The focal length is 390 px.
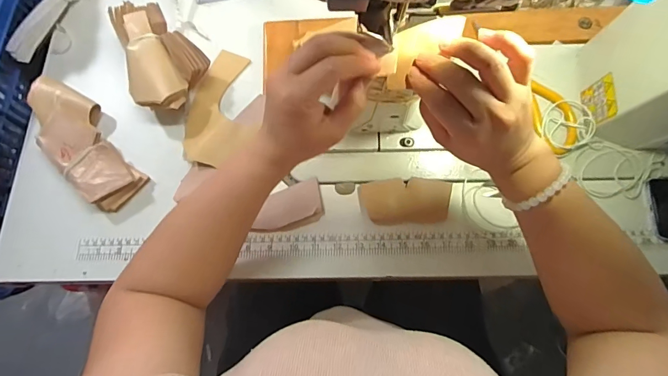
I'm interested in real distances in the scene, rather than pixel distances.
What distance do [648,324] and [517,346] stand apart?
0.30 m

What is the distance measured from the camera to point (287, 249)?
0.46 m

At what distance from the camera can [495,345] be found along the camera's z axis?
61.0cm

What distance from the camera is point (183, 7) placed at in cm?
57.0

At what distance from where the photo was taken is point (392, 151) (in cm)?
48.6

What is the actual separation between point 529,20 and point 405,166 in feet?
0.83

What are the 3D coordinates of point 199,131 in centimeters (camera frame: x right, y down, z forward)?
(-17.1, -7.2, 49.9)

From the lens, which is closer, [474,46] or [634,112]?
[474,46]

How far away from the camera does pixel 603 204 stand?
471 mm

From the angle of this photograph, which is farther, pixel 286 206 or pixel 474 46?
pixel 286 206

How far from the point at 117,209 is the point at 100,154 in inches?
2.73

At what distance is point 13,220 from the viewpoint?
1.569 feet

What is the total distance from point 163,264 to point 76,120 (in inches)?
10.37

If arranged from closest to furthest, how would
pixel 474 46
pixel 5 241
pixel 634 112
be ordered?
pixel 474 46
pixel 634 112
pixel 5 241

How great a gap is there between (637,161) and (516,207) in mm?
248

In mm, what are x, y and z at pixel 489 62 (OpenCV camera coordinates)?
(109, -88, 276)

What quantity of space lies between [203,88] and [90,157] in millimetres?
162

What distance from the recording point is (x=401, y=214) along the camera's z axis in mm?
468

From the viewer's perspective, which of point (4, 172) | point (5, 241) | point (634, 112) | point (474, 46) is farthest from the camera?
point (4, 172)

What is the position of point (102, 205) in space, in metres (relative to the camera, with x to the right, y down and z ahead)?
(-0.272, 0.021, 0.462)

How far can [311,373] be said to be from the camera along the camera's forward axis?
0.29 m

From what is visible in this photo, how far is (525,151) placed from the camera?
1.083ft
